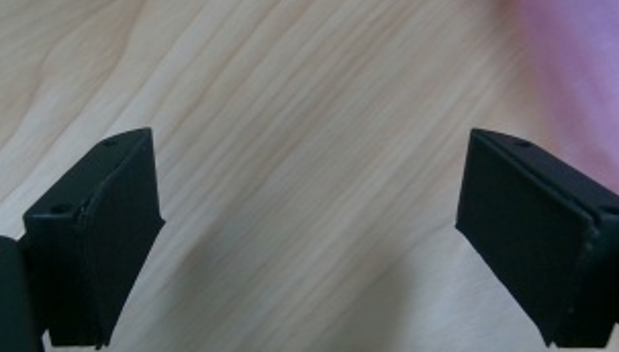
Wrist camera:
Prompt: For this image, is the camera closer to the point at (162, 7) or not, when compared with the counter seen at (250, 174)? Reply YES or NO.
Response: NO.

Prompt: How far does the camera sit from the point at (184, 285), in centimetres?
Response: 11.5 centimetres, roughly.

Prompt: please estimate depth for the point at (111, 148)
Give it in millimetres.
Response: Somewhere near 85 millimetres.

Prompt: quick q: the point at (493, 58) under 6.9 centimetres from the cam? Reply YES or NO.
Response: NO.

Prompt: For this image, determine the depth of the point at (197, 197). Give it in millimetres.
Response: It's 125 millimetres away.

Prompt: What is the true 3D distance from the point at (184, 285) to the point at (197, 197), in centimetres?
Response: Just about 2.4 centimetres.

